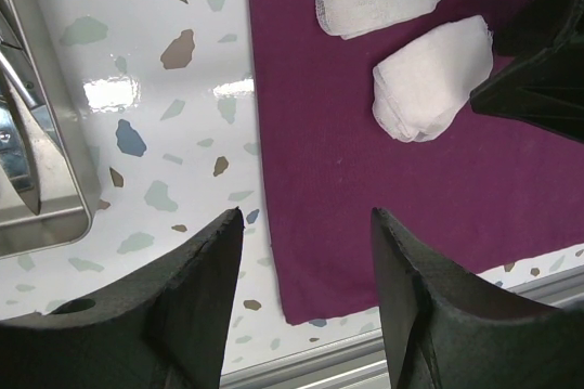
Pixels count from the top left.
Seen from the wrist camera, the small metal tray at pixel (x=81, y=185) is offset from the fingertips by 108 mm to the left.
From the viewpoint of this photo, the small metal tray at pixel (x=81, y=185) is 196 mm away.
